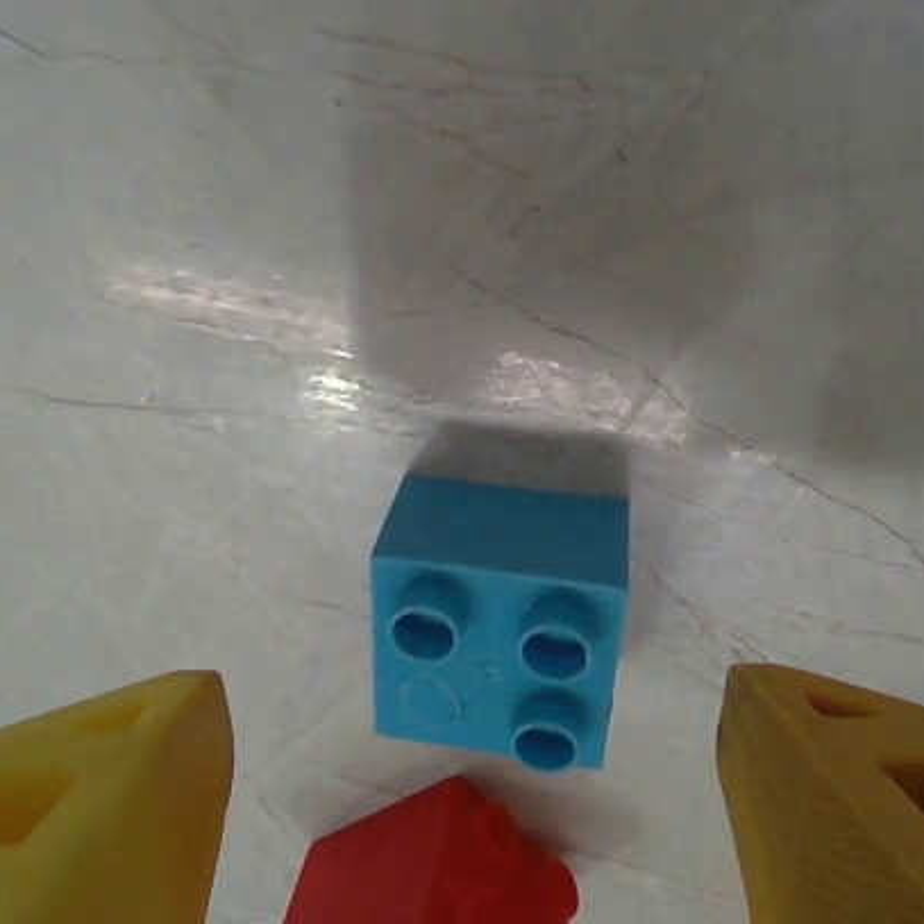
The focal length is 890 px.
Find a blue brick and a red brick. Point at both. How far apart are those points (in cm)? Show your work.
Blue brick: at (496, 620), depth ≈ 11.1 cm
Red brick: at (434, 863), depth ≈ 13.8 cm
Offset across the image ≈ 4.6 cm
Depth offset = 13.8 − 11.1 = 2.7 cm
Distance = √(offset across the image² + depth offset²) = √(4.6² + 2.7²) = 5.3 cm
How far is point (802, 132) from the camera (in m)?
0.10
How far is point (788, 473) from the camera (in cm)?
11.6
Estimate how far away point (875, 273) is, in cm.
10.3
